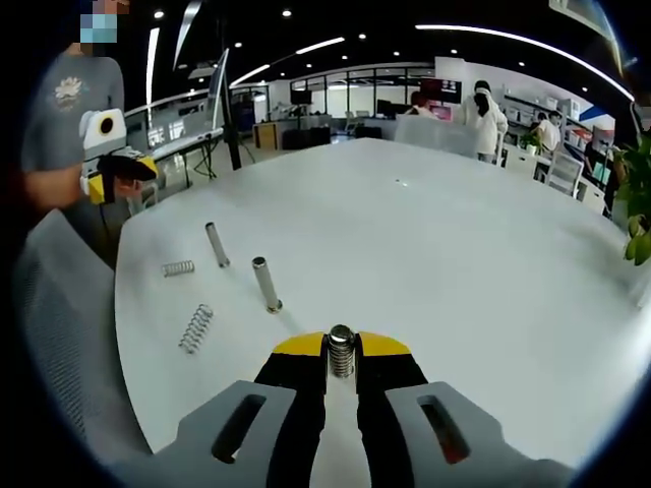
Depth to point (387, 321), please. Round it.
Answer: 7 inches
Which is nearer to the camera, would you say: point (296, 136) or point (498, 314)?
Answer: point (498, 314)
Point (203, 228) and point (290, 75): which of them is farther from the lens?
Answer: point (290, 75)
